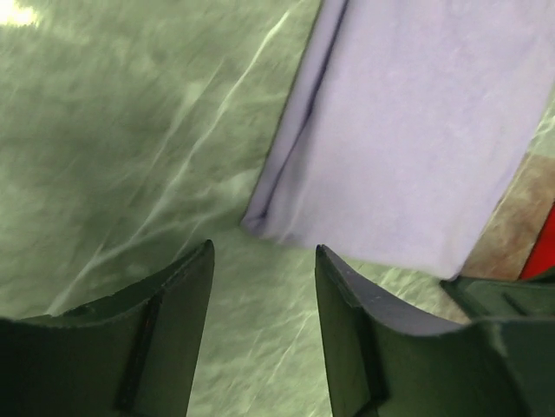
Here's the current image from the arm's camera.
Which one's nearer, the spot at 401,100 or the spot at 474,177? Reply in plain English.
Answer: I'd say the spot at 401,100.
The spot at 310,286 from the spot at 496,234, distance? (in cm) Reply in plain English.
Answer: Roughly 26.8 centimeters in a straight line.
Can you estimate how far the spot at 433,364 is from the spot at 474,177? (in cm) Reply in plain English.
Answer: approx 24.7 centimeters
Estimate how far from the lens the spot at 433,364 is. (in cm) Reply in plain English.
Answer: Somewhere near 4.4 centimeters.
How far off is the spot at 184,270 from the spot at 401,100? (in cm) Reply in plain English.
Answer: I'd say 14.5 centimeters.
